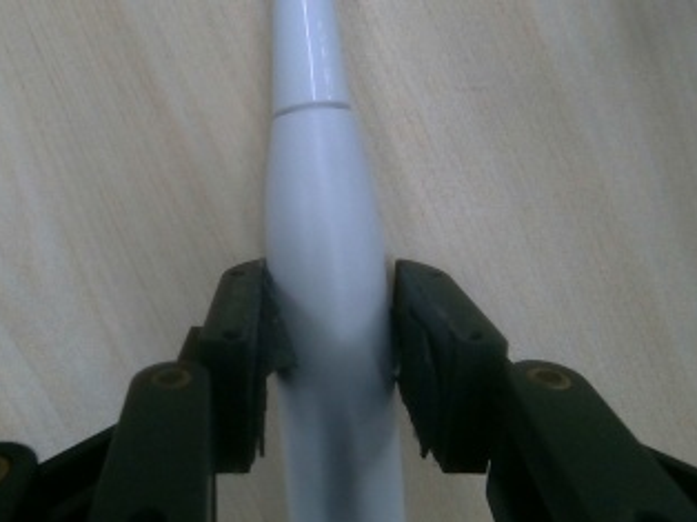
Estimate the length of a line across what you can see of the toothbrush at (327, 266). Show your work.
Actual span ≈ 2.0 cm
Edges: (272, 272), (383, 262)
Span in the image = √((383 − 272)² + (272 − 262)²) = 111 px
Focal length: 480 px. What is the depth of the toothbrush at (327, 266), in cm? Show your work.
Distance from the camera = focal length × actual span ÷ span in the image = 480 × 2.0 ÷ 111 = 8.6 cm
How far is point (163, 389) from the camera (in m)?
0.066
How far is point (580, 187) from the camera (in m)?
0.112
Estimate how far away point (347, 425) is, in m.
0.087
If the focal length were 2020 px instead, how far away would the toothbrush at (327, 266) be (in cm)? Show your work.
Distance from the camera = focal length × actual span ÷ span in the image = 2020 × 2.0 ÷ 111 = 36.4 cm
